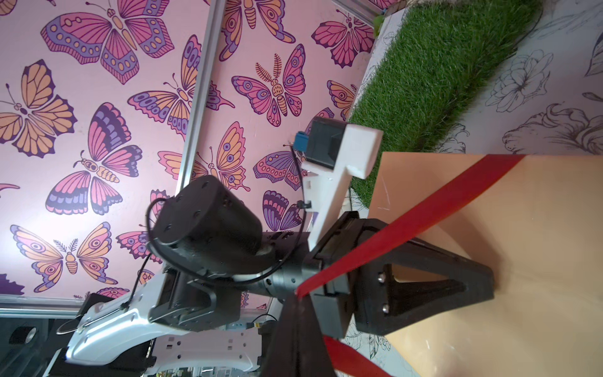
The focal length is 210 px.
Question: Need the closer of the peach-tan box at 522,261 and the point at 66,128 to the camera.
Answer: the peach-tan box at 522,261

Question: Need the closer of the point at 406,341 and the point at 87,93 to the camera.
Answer: the point at 406,341

Question: Need the closer of the point at 393,293 and the point at 277,62 to the camera.
Answer: the point at 393,293

Question: What is the distance between the point at 406,341 and the peach-tan box at 522,261, measured point to point?
Answer: around 4.0 inches

Question: How much is the distance from the point at 66,128 to the point at 509,298?
Answer: around 32.1 inches

